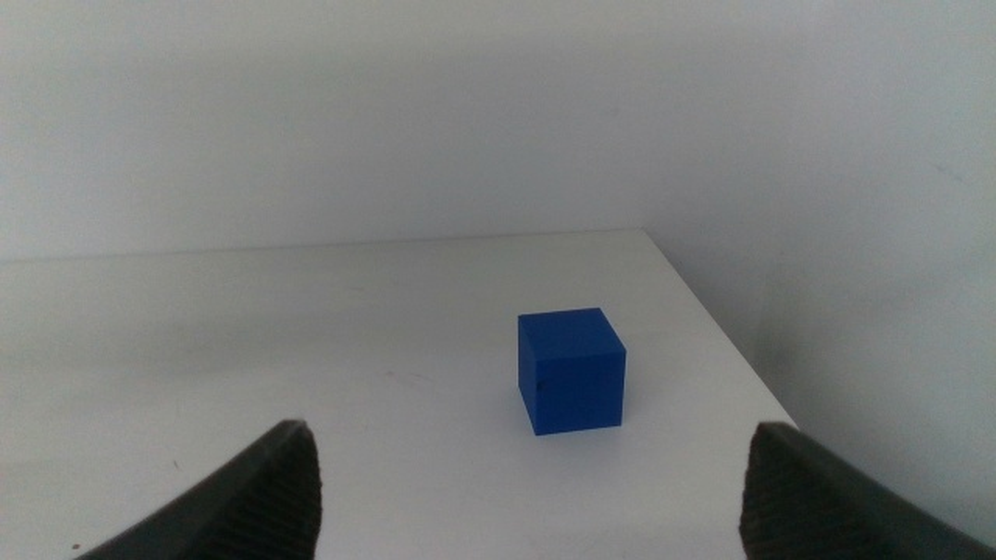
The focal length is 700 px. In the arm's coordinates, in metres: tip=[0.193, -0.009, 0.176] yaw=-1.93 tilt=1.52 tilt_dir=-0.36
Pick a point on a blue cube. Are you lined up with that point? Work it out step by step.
Blue cube: pixel (571, 350)
Going straight down, the gripper lands: below the image
Offset right in the image ≈ 0.032 m
Offset up in the image ≈ 0.241 m
Image right, in the arm's axes = (cos(yaw), sin(yaw)) = (cos(-1.93), sin(-1.93)) = (-0.352, -0.936)
Image up, in the arm's axes = (-sin(yaw), cos(yaw)) = (0.936, -0.352)
Move = offset right × image right + offset up × image up = 0.032 × (-0.352, -0.936) + 0.241 × (0.936, -0.352) = (0.214, -0.115) m
Target = tip + move = (0.193, -0.009) + (0.214, -0.115) = (0.407, -0.124) m
Length of the move = √(0.214² + (-0.115)²) = 0.243 m
Lined up (within 0.02 m)? 0.243 ≥ 0.02, so no
